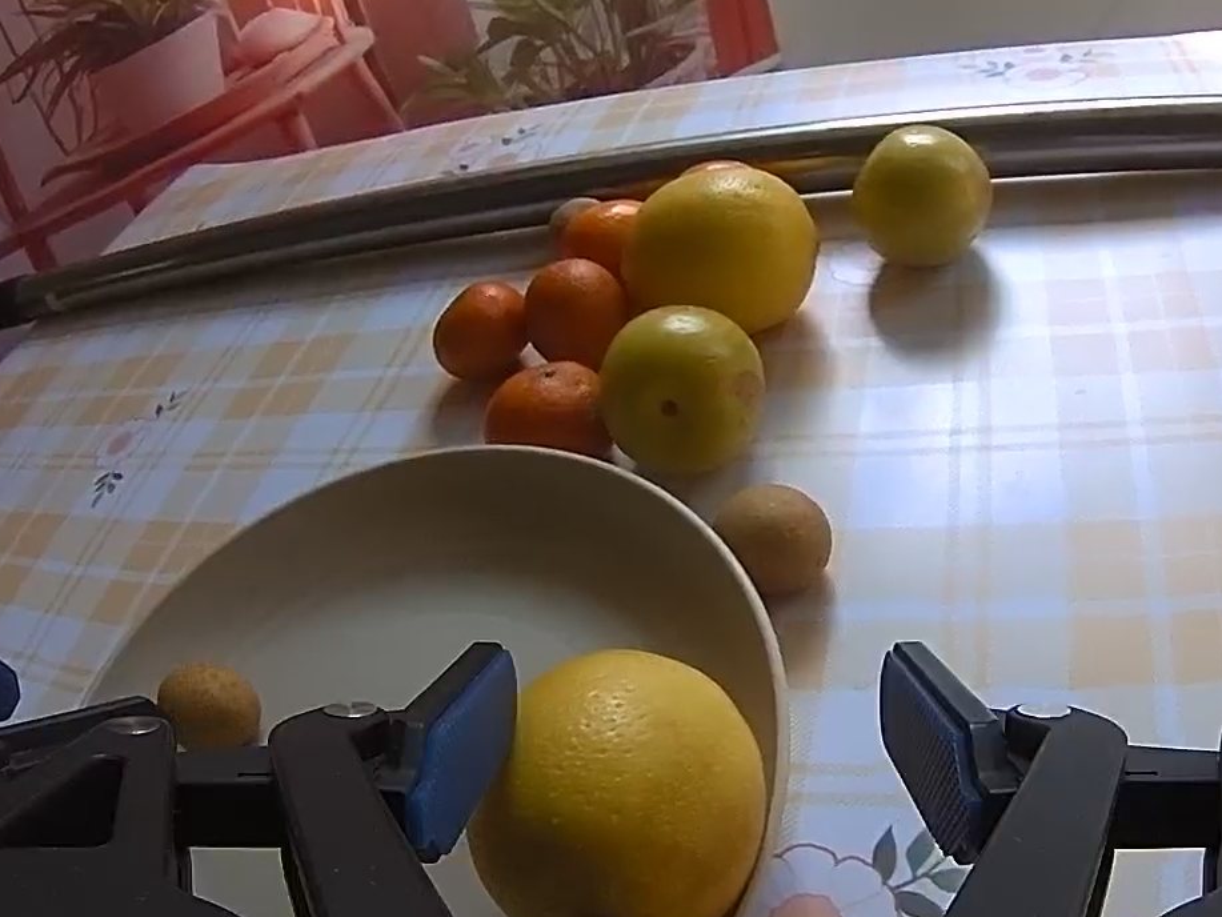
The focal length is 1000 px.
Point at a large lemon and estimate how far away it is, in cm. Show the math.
Pixel: (728, 235)
Opposite edges: (636, 221), (814, 265)
Size in pixels = sqrt((814 - 636)^2 + (265 - 221)^2) = 183 px
Real size ≈ 5.7 cm
Depth = focal length * real size / size in pixels = 1000 * 5.7 / 183 = 31.1 cm
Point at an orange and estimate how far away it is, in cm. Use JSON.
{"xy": [549, 404], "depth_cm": 27.8}
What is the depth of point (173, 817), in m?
0.07
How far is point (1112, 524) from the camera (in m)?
0.23
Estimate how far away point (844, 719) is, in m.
0.21
